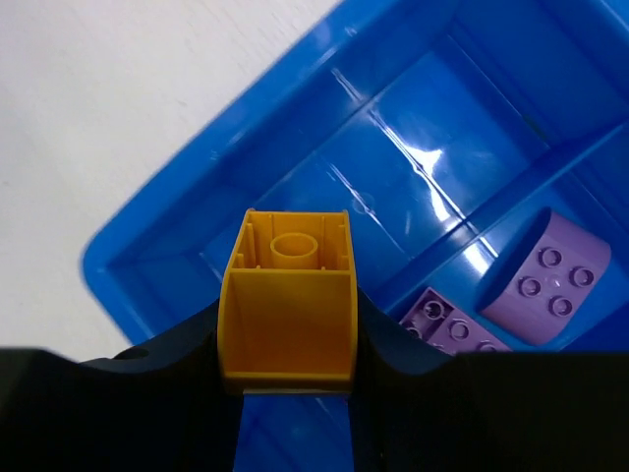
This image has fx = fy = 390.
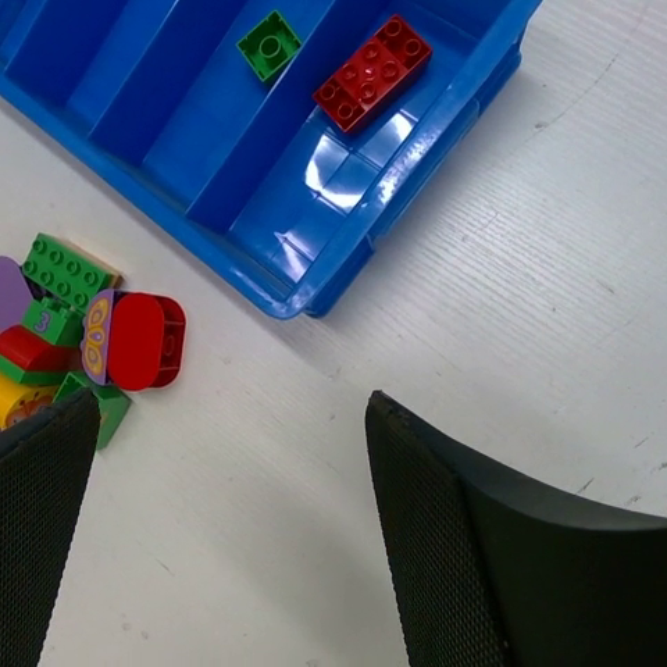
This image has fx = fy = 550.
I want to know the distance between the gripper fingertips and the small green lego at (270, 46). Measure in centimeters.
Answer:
26.7 cm
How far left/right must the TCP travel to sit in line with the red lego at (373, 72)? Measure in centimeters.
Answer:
right 7.2 cm
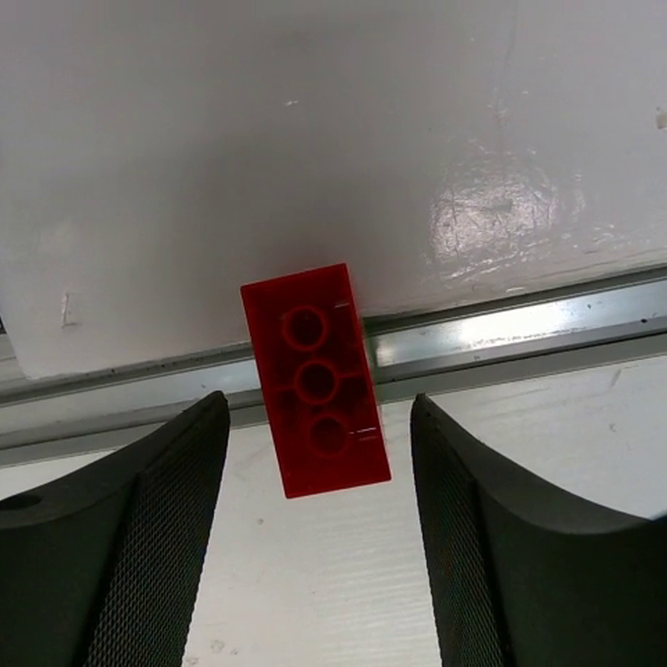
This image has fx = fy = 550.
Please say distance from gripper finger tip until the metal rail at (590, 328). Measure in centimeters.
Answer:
9.7 cm
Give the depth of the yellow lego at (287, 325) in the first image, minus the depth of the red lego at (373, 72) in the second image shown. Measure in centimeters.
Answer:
-20.6 cm
